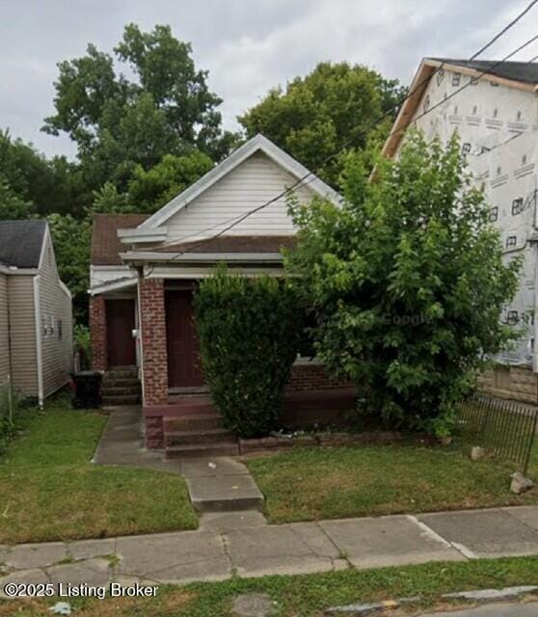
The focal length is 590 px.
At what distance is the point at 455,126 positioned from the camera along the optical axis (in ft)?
46.9

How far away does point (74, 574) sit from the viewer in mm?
4586

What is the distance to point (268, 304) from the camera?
8.49m

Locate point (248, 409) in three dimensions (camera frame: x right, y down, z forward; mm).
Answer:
(-295, 1434, 8383)

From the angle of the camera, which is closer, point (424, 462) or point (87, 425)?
point (424, 462)

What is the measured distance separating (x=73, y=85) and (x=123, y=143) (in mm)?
8185

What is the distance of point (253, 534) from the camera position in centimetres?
545

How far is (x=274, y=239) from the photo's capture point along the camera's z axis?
11.7 meters

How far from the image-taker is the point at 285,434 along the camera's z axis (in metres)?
8.70

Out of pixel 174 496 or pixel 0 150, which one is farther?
pixel 0 150

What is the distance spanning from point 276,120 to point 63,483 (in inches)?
1070

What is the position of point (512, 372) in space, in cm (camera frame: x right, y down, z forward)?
(500, 132, 1210)

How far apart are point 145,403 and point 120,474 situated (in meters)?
2.42

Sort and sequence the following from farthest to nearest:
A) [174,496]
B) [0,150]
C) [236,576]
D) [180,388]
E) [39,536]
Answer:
[0,150] > [180,388] > [174,496] > [39,536] > [236,576]

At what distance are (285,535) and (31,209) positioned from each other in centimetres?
3070

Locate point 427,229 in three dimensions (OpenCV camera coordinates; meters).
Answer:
(2.14, -1.06, 7.95)

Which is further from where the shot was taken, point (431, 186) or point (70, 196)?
point (70, 196)

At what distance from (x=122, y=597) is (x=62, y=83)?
40.2 meters

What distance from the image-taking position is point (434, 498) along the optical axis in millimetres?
6230

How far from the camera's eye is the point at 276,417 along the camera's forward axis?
868 centimetres

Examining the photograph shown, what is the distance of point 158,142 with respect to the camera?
33688mm

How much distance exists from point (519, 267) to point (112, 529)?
6.49 metres

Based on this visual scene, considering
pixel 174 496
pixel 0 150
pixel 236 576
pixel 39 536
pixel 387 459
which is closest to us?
pixel 236 576
